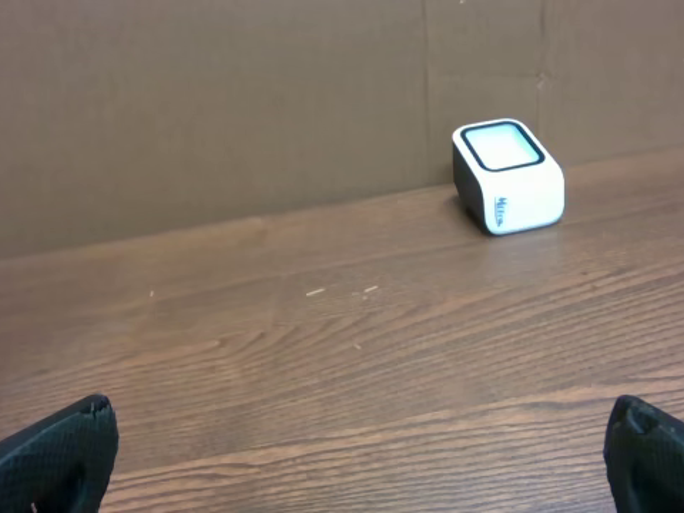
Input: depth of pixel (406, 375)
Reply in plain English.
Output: 33.6cm, roughly.
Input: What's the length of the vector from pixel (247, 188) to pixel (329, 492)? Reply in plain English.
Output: Straight line: 43.4cm.
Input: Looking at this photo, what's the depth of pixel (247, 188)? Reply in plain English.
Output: Approximately 61.7cm.
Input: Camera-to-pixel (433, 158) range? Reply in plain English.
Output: Approximately 61.7cm.
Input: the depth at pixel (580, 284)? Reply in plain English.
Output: Maybe 39.8cm.
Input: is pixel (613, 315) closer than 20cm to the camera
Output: No
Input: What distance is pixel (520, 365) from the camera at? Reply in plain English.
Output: Roughly 32.7cm from the viewpoint.
